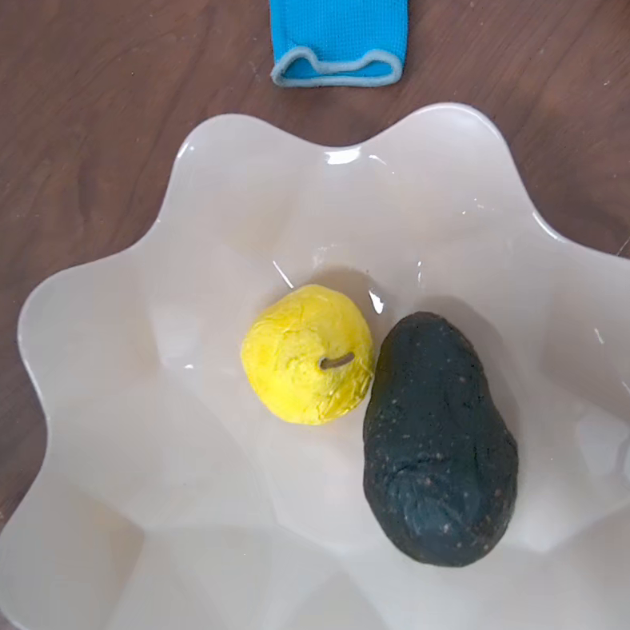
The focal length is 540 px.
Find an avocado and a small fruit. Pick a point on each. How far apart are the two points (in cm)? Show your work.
Avocado: pixel (437, 442), depth ≈ 18.8 cm
Small fruit: pixel (308, 354), depth ≈ 20.4 cm
Difference in the image plane ≈ 5.5 cm
Depth difference = 20.4 - 18.8 = 1.6 cm
Distance = √(difference in the image plane² + depth difference²) = √(5.5² + 1.6²) = 5.7 cm
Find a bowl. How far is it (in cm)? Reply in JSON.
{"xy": [604, 574], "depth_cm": 18.7}
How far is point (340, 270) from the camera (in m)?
0.246
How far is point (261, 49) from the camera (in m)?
0.293
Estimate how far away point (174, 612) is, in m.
0.221
